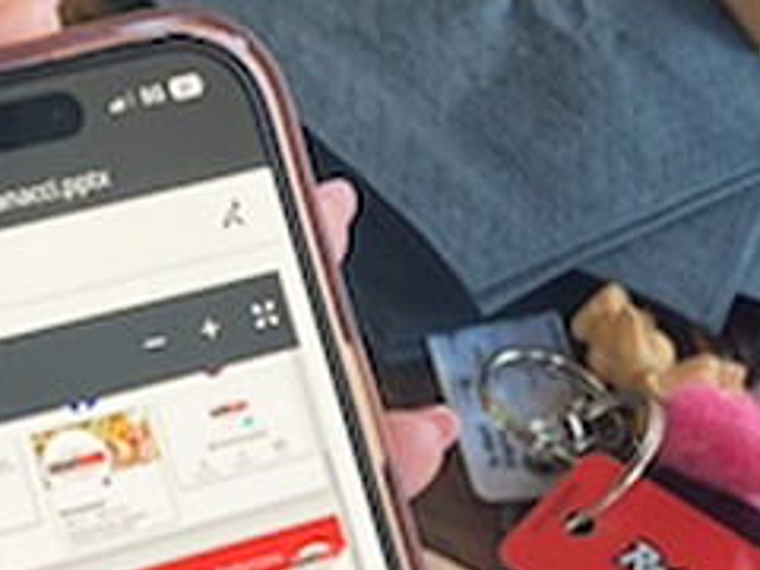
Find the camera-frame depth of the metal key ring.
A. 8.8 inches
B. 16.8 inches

B

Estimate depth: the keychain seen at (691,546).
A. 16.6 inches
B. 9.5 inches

A

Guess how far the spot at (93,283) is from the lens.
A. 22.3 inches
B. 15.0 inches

B

